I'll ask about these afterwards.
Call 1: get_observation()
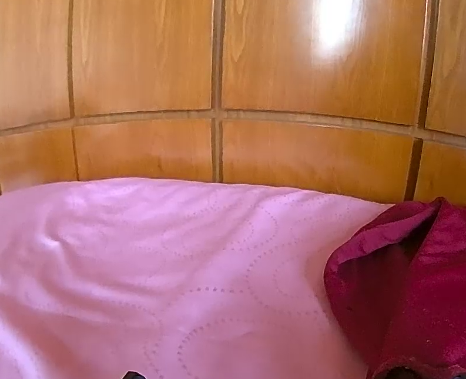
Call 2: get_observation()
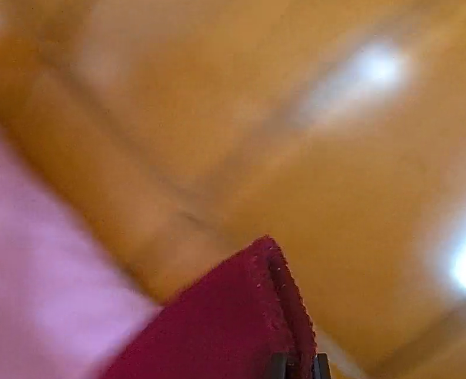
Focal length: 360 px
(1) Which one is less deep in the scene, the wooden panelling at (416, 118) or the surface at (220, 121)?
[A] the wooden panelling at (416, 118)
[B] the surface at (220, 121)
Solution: [A]
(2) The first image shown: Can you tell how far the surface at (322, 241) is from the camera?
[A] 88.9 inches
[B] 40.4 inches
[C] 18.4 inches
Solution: [C]
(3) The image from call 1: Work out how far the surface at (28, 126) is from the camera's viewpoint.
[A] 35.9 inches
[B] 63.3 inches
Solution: [A]
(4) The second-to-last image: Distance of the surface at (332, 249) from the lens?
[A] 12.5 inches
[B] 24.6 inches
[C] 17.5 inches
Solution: [C]
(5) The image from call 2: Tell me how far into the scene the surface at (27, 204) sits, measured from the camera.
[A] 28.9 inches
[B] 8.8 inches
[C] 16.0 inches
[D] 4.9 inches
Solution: [C]
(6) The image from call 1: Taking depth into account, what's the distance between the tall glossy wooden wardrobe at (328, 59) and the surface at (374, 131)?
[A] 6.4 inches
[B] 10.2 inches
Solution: [A]
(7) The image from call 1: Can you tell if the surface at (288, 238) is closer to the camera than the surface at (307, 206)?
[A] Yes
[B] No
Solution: [A]
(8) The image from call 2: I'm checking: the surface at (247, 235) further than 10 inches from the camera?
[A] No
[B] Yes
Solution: [B]
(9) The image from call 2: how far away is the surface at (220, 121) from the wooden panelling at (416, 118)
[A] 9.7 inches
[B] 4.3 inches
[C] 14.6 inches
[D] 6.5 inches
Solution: [A]
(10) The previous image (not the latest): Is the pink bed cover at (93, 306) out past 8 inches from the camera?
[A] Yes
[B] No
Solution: [A]
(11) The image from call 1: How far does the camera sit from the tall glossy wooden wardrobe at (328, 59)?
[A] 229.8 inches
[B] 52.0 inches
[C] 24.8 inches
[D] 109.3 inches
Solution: [C]
